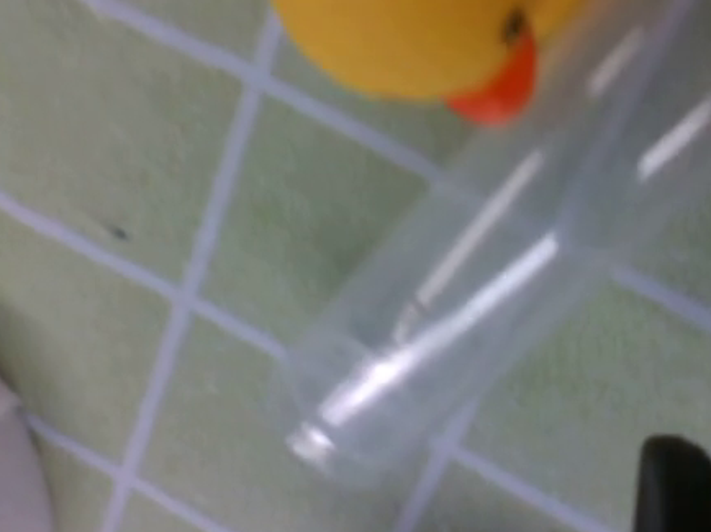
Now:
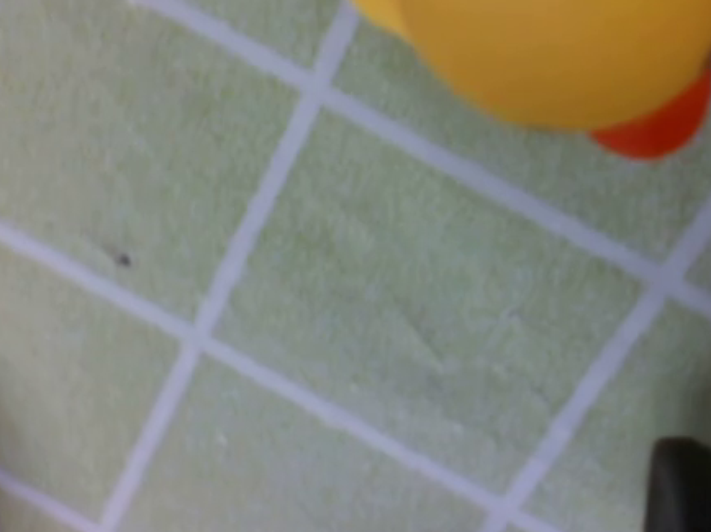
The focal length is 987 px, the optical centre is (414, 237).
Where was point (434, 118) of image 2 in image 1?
[357, 104]
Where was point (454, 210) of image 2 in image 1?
[379, 181]
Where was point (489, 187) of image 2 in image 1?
[405, 160]
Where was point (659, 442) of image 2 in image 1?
on the gripper
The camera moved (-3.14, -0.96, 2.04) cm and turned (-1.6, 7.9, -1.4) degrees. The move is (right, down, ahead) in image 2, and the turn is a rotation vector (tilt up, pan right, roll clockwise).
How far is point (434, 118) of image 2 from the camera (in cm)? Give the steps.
In image 1: (357, 104)
Lens distortion: small
With the camera's turn undone = (357, 104) rotated by (1.6, -7.9, 1.4) degrees = (222, 70)
Disparity in x = 222 - 434 = -212 px
Pixels from centre = 222 - 414 = -192 px
Depth = (focal length × move right - pixels from centre × move ahead) / disparity = (987 × (-3.14) - (-192) × 2.04) / (-212) = (-3099.18 - (-391.68)) / (-212) = -2707.5 / (-212) = 12.8 cm
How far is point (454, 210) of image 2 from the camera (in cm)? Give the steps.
In image 1: (379, 181)
Lens distortion: small
With the camera's turn undone = (379, 181) rotated by (1.6, -7.9, 1.4) degrees = (243, 150)
Disparity in x = 243 - 454 = -211 px
Pixels from centre = 243 - 414 = -171 px
Depth = (focal length × move right - pixels from centre × move ahead) / disparity = (987 × (-3.14) - (-171) × 2.04) / (-211) = (-3099.18 - (-348.84)) / (-211) = -2750.34 / (-211) = 13.0 cm
